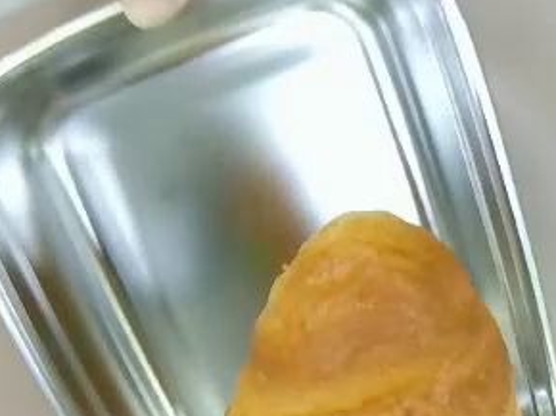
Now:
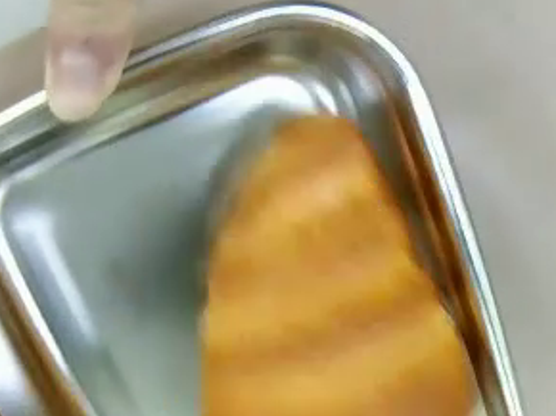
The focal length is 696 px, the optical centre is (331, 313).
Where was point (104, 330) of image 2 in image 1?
[154, 257]
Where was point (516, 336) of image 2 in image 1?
[540, 271]
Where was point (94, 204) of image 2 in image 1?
[151, 131]
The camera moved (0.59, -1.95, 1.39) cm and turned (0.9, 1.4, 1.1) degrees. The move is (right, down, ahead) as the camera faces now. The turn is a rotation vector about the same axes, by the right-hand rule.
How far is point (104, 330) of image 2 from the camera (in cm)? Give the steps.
Same point in image 1: (154, 257)
Lens distortion: too large to triangulate
Depth by eye ≈ 19.6 cm
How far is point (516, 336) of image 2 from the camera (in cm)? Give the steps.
Same point in image 1: (540, 271)
Lens distortion: too large to triangulate
Depth by eye ≈ 22.1 cm
